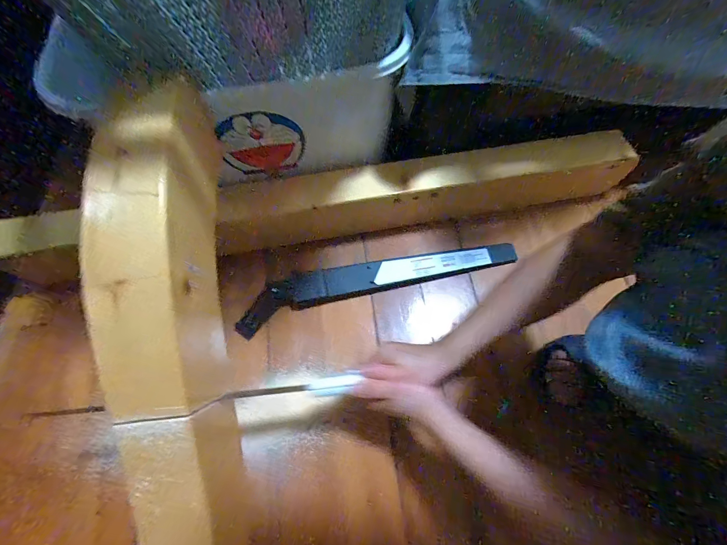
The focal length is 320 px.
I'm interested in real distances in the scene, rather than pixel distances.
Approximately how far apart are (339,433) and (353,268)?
0.263m

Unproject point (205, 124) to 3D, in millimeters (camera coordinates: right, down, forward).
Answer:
(-204, -192, 410)

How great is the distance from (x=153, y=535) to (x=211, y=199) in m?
0.423

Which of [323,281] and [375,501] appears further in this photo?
[323,281]

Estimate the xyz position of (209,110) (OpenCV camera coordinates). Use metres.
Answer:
(-0.194, -0.204, 0.398)

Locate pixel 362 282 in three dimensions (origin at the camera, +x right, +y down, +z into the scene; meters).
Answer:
(-0.001, 0.017, 0.551)

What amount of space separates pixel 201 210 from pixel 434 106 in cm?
37.7

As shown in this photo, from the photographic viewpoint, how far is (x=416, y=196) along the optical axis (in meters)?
0.530

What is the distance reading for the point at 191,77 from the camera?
0.356m

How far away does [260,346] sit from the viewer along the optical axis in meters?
0.526

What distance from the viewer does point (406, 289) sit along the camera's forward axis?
56.2 cm

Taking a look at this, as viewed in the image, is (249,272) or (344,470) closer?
(344,470)

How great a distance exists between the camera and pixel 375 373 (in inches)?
14.84

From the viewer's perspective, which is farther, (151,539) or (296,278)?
(296,278)

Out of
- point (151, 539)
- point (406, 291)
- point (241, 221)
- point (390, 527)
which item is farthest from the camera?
point (406, 291)

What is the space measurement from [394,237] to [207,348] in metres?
0.372

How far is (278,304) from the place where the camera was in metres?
0.537

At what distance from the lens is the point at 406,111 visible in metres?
0.463

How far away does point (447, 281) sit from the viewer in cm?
56.2

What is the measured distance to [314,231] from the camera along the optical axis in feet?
1.818

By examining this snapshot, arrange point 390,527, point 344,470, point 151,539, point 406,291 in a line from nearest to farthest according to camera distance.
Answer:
point 151,539
point 390,527
point 344,470
point 406,291

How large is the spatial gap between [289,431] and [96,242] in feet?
1.152
